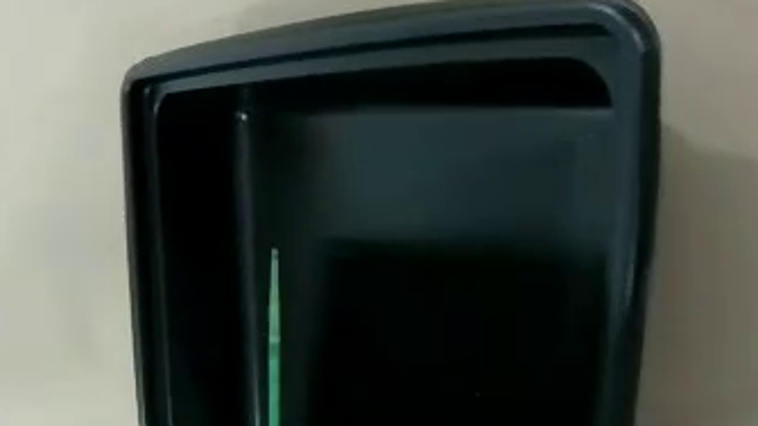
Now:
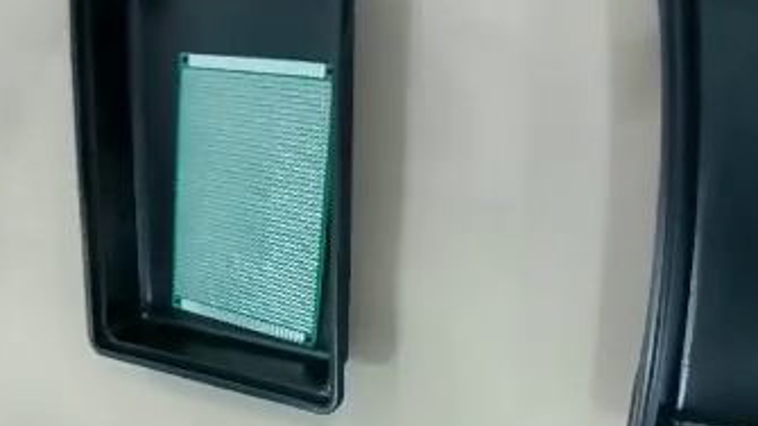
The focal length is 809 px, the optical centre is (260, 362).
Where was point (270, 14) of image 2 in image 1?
[476, 196]
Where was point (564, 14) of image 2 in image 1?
out of view
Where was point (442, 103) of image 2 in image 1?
out of view
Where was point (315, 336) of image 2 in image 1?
out of view
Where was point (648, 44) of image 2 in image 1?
out of view
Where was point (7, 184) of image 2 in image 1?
[94, 392]
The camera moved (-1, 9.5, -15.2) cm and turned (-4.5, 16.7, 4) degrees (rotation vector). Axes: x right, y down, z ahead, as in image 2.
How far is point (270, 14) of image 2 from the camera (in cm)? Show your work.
Same point in image 1: (476, 196)
Lens distortion: too large to triangulate
Depth by eye ≈ 31.3 cm
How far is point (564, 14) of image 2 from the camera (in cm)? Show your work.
Same point in image 1: out of view, so can't triangulate
Depth by eye ≈ 25.2 cm
